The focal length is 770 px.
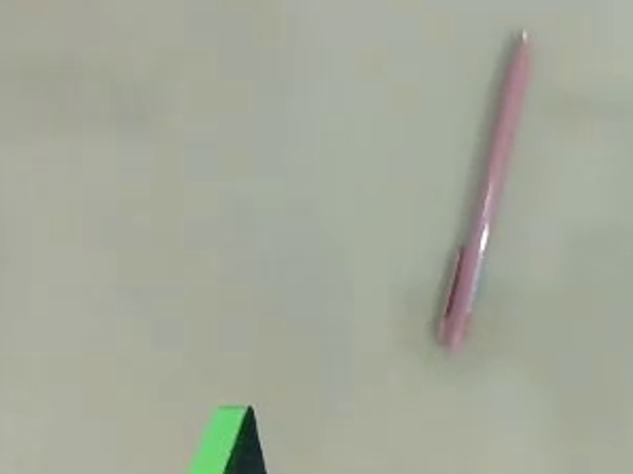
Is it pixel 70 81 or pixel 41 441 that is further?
pixel 41 441

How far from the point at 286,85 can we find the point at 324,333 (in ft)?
0.37

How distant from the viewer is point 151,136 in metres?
0.35

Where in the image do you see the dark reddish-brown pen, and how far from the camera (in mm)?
[490,193], 325 mm

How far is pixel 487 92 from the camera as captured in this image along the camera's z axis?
0.32 m

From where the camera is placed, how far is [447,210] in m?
0.33

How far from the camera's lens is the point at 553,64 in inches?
12.46

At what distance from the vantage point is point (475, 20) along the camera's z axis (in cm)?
31.9

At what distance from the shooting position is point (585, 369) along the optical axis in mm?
333

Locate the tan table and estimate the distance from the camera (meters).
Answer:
(204, 204), 0.347 meters

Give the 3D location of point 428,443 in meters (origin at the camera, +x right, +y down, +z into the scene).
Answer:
(0.050, 0.097, 0.348)

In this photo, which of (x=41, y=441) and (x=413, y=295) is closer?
(x=413, y=295)

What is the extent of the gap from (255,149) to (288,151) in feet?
0.05

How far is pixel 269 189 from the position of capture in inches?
13.44

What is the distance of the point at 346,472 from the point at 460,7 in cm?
22.1

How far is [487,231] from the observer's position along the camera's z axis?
32.7cm

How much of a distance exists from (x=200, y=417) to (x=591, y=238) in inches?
7.93

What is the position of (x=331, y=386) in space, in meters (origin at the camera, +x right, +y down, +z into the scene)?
(0.006, 0.069, 0.350)
